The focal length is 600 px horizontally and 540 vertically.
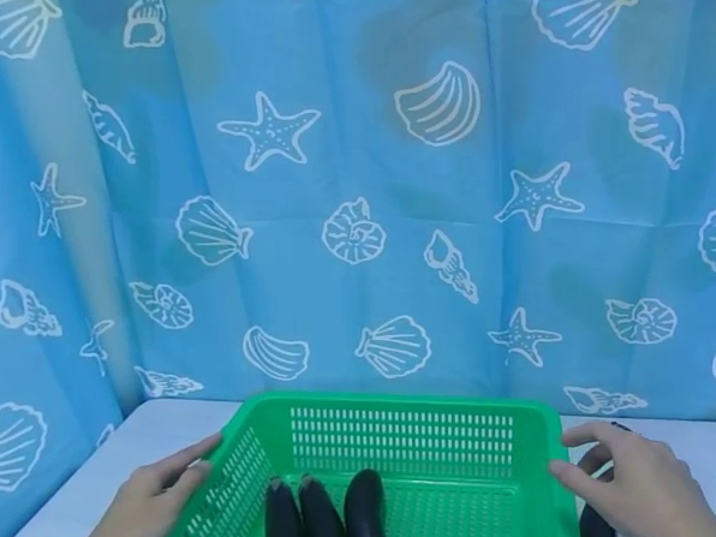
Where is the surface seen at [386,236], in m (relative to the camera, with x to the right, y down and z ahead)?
(0.035, -0.042, 0.706)

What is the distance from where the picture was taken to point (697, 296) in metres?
0.640

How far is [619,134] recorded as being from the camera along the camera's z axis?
22.70 inches

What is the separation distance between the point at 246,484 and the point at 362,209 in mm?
345

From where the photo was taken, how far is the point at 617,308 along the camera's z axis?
66.4 cm

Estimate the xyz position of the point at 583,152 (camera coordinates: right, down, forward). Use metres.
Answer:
(0.238, -0.136, 0.600)

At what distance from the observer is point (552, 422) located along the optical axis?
23.71 inches

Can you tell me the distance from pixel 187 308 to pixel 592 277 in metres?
0.509

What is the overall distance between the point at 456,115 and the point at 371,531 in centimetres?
46.5

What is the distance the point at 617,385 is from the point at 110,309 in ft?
2.176

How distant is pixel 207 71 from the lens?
63.6 centimetres

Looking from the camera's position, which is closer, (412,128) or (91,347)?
(412,128)

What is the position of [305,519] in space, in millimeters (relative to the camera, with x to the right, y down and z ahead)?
(-50, 276, 620)

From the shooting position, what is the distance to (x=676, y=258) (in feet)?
2.031

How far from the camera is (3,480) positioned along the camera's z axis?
68.0cm

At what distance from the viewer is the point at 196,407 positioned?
2.807 ft

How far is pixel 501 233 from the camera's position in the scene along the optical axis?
645mm

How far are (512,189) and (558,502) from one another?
34.3cm

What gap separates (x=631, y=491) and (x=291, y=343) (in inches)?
19.14
